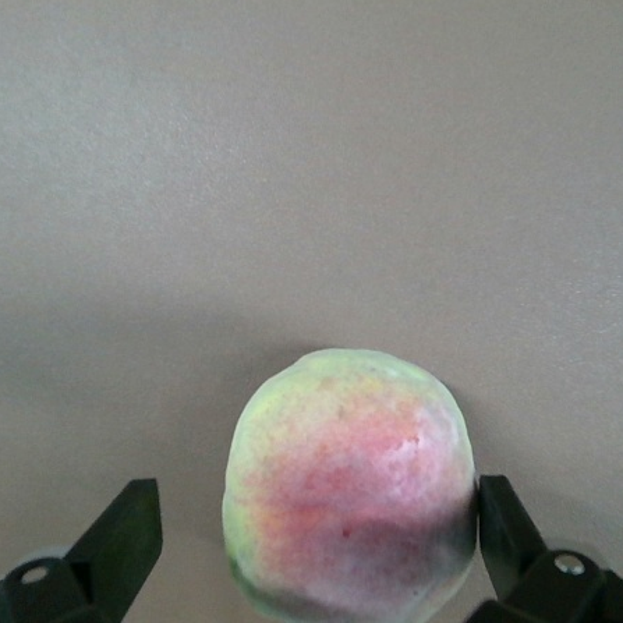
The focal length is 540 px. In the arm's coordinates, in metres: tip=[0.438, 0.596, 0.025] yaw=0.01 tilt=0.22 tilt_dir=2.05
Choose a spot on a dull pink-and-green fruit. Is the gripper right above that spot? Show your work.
Dull pink-and-green fruit: at (349, 508)
Going straight down, the gripper lands at: (319, 487)
Error right in the picture: about 0.012 m
Error up in the picture: about 0.004 m
Picture right, in the arm's axes = (cos(yaw), sin(yaw)) = (cos(0.01), sin(0.01)) = (1.000, 0.010)
Picture up, in the arm's axes = (-sin(yaw), cos(yaw)) = (-0.010, 1.000)
Move = error right * picture right + error up * picture up = 0.012 * (1.000, 0.010) + 0.004 * (-0.010, 1.000) = (0.012, 0.004) m
New position = tip + move = (0.438, 0.596) + (0.012, 0.004) = (0.450, 0.600) m
Distance to move = sqrt(0.012^2 + 0.004^2) = 0.013 m
Lined up (within 0.02 m)? 0.013 < 0.02, so yes
